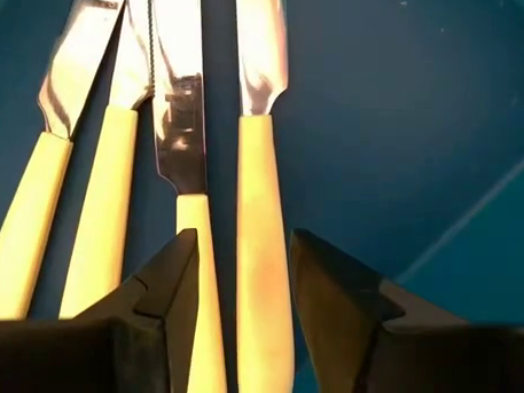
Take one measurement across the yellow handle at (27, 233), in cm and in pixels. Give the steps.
Actual span ~ 1.5 cm
Endpoints: (3, 224), (46, 241)
Span in the image = sqrt((46 - 3)**2 + (241 - 224)**2) = 46 px
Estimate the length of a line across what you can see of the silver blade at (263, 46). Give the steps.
Actual span ~ 1.5 cm
Endpoints: (239, 48), (286, 46)
Span in the image = sqrt((286 - 239)**2 + (48 - 46)**2) = 47 px
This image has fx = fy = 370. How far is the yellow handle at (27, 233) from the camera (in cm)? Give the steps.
Distance from the camera = focal length * actual span / span in the image = 370 * 1.5 / 46 = 12.1 cm
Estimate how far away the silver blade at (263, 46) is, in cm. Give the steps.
Distance from the camera = focal length * actual span / span in the image = 370 * 1.5 / 47 = 11.8 cm
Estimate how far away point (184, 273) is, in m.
0.075
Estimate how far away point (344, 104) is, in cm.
11.9
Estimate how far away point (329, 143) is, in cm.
12.2
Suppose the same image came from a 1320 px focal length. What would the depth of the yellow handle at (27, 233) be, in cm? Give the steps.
Distance from the camera = focal length * actual span / span in the image = 1320 * 1.5 / 46 = 43.0 cm
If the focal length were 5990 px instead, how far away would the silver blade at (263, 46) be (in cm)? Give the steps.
Distance from the camera = focal length * actual span / span in the image = 5990 * 1.5 / 47 = 191.2 cm
